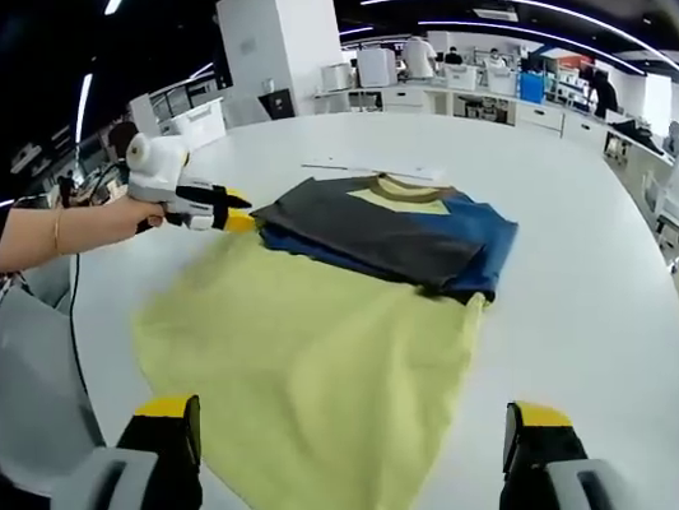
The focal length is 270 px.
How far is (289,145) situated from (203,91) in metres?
5.897

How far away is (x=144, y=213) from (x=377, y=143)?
53.3cm

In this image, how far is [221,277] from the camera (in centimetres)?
30.3

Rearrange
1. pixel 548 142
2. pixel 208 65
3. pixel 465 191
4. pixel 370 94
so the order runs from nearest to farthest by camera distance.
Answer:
1. pixel 465 191
2. pixel 548 142
3. pixel 370 94
4. pixel 208 65

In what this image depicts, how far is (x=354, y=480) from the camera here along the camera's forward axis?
123 mm

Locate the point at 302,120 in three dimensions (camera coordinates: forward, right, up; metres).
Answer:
(1.077, -0.166, 0.597)

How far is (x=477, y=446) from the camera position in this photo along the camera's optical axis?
12.4 centimetres

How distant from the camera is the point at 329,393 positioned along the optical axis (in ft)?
0.574

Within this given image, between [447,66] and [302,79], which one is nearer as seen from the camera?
[447,66]

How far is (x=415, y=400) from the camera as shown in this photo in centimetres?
15.8

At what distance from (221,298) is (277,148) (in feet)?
1.966

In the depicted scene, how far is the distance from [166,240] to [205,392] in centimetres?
34.9

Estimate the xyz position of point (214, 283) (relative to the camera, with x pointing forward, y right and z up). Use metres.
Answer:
(0.296, -0.150, -0.032)

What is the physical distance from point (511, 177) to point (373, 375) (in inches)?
16.84

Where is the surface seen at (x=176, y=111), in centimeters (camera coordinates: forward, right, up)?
(465.1, -369.8, 333.6)

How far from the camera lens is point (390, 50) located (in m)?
1.882

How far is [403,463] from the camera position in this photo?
0.126 m

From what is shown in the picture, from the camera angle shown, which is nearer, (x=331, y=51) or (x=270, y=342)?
(x=270, y=342)

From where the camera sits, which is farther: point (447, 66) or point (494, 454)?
point (447, 66)

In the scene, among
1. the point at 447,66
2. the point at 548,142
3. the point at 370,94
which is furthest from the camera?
the point at 370,94

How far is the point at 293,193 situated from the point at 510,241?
0.328 metres

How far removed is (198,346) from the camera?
227 mm

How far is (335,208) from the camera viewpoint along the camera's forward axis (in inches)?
14.71
